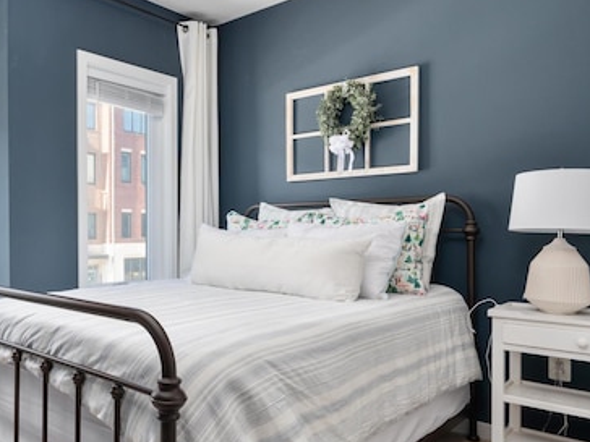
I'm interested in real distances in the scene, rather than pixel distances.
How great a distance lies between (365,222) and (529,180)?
805 mm

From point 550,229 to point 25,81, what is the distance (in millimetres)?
2713

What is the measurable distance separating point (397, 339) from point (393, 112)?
1585 millimetres

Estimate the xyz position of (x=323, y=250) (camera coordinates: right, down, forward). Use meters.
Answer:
(0.12, 0.13, 2.47)

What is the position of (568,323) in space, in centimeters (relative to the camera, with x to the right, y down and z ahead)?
(107, 41, 233)

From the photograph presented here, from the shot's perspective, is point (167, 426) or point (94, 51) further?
point (94, 51)

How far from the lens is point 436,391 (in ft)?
7.66

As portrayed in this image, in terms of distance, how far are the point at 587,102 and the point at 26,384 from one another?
269cm

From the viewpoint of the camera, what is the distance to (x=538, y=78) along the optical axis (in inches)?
111

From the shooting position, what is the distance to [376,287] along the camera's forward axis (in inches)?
99.8

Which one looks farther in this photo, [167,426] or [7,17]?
[7,17]

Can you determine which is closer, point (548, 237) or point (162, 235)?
point (548, 237)

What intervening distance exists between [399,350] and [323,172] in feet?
5.35

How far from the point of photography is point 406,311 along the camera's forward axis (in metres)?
2.29

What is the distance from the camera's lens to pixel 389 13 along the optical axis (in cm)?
328

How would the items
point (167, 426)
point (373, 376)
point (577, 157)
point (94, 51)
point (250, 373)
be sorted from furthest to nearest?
point (94, 51) > point (577, 157) > point (373, 376) > point (250, 373) > point (167, 426)

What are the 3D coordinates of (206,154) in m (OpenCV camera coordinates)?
(-0.66, -0.49, 3.92)

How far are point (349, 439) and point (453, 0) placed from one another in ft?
7.91

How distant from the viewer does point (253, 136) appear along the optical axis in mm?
3870

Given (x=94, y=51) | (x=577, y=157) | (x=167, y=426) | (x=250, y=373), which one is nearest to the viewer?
(x=167, y=426)

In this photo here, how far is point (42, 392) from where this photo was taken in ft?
5.18

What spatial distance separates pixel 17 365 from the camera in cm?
167

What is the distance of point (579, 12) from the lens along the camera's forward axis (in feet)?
8.97
